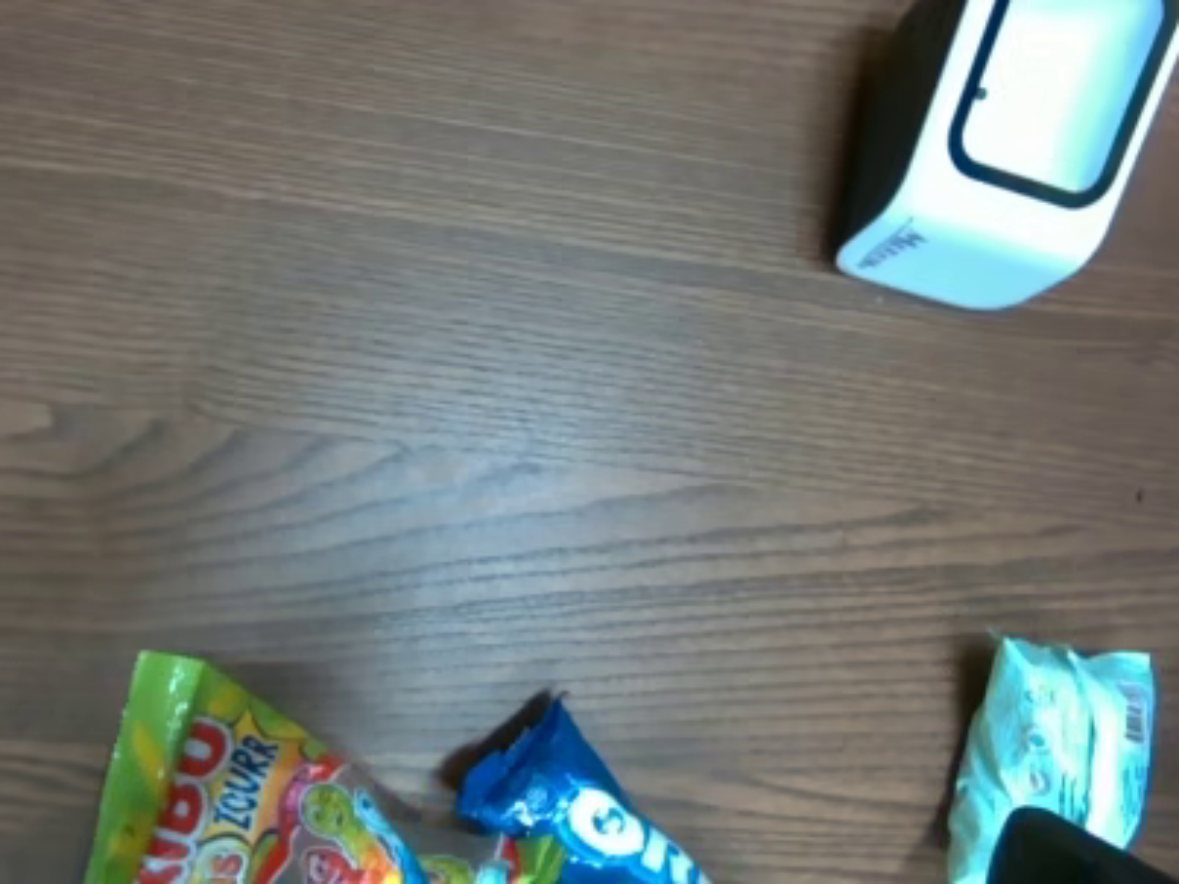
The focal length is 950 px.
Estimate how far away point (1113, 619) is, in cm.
43.4
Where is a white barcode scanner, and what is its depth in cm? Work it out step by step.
Position in the image: (1025, 77)
Edge pixels: (872, 95), (1131, 167)
Span in the image = √((1131 − 872)² + (167 − 95)²) = 269 px
Actual span ≈ 10.3 cm
Depth = focal length × actual span / span in the image = 950 × 10.3 / 269 = 36.4 cm
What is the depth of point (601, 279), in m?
0.395
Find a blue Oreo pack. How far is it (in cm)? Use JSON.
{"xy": [542, 788], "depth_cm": 34.9}
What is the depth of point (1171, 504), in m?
0.443
